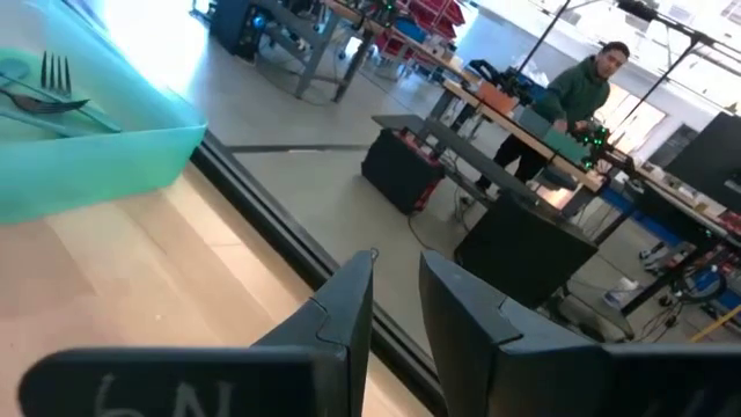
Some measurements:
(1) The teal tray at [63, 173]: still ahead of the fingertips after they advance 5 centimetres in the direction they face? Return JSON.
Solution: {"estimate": true}
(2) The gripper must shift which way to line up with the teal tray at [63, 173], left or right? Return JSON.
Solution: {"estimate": "left"}
